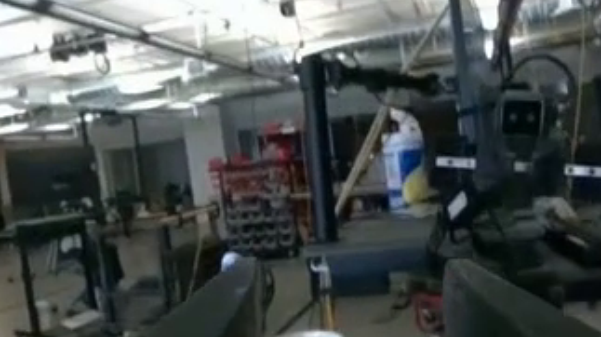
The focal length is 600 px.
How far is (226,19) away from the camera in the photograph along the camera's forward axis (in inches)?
214.24

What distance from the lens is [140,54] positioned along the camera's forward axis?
5.36m

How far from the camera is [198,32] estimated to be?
17.967 ft

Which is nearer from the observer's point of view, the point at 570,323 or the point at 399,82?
the point at 570,323

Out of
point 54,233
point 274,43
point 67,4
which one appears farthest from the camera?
point 274,43

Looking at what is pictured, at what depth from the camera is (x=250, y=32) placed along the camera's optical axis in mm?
5509

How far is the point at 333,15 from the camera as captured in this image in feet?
17.84

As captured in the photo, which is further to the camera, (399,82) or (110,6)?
(110,6)

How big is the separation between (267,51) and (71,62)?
1.73m

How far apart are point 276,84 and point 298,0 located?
76.8 centimetres

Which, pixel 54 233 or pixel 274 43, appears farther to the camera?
pixel 274 43

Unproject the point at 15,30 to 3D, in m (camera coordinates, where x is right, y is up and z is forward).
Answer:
(-2.468, 1.192, 5.220)

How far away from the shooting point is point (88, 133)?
5.14 metres

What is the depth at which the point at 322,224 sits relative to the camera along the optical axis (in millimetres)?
1332

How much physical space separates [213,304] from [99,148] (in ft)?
17.34

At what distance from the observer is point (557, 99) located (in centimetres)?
61.9

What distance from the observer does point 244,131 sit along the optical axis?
5175mm

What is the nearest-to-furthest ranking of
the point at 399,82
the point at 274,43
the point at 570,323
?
the point at 570,323 < the point at 399,82 < the point at 274,43

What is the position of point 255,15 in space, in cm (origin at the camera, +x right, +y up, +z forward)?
(-40.1, 136.6, 543.7)

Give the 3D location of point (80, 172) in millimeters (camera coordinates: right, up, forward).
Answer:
(-1738, -31, 4763)

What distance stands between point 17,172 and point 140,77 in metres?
1.46

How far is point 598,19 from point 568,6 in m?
0.27

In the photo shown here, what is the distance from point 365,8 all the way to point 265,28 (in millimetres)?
926
